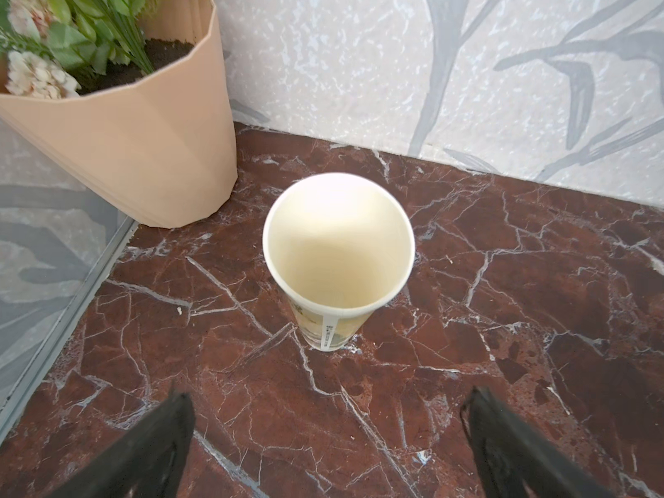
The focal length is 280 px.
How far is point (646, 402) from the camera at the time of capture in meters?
0.29

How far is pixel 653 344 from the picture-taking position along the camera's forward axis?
0.32 meters

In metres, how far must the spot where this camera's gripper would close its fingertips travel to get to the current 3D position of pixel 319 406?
0.20

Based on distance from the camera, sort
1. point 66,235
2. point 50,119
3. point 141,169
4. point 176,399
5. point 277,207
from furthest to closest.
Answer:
point 66,235 → point 141,169 → point 50,119 → point 277,207 → point 176,399

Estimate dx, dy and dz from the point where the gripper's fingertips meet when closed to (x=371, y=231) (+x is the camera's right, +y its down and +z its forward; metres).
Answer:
(0.029, -0.062, 0.102)

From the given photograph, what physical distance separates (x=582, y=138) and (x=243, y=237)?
479 mm

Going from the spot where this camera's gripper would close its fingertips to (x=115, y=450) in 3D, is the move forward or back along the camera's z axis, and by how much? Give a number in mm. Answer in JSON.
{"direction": "back", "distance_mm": 28}

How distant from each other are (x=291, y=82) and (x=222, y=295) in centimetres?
29.5

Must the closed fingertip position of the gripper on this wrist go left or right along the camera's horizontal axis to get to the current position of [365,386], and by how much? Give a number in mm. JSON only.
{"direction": "right", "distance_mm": 35}

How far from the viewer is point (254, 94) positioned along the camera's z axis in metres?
0.43

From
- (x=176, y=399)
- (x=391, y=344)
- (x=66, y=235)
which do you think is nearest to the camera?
(x=176, y=399)

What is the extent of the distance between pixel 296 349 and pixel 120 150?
0.23 meters

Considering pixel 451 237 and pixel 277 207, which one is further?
pixel 451 237

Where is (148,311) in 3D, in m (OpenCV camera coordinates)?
(-0.202, 0.064, 0.304)

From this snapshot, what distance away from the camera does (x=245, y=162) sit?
16.23 inches

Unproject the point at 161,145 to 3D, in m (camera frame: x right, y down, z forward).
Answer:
(-0.148, -0.084, 0.239)

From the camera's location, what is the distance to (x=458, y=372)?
29.6cm

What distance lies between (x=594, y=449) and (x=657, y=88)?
38.2cm

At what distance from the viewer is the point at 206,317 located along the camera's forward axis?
0.31 m

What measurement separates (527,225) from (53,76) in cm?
52.1

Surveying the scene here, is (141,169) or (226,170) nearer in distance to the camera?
(141,169)

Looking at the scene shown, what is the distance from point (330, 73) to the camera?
0.38 metres

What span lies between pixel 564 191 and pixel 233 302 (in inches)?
19.35

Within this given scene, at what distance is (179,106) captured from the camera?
228 mm

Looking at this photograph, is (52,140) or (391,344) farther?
(391,344)

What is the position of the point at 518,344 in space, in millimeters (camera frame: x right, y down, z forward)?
(206, 99, 312)

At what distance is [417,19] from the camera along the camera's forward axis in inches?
12.52
